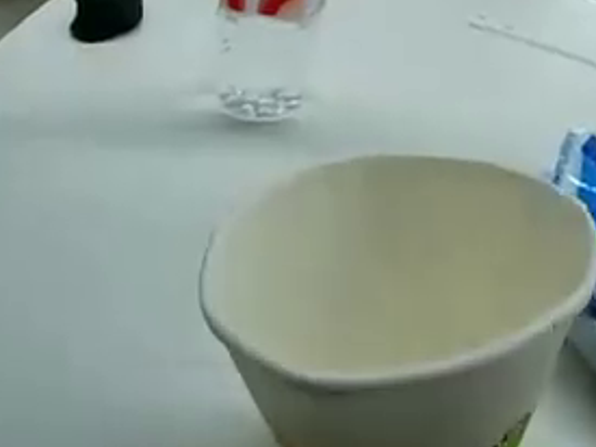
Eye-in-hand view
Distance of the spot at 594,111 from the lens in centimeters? 35.4 cm
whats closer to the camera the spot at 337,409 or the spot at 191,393 The spot at 337,409
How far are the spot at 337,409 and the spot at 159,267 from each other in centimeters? 14.3 cm
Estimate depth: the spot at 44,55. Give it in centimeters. 30.3 cm
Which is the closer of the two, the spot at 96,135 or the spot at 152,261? The spot at 152,261
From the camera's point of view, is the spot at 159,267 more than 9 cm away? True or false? True
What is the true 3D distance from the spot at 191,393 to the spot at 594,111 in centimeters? 40.8 cm
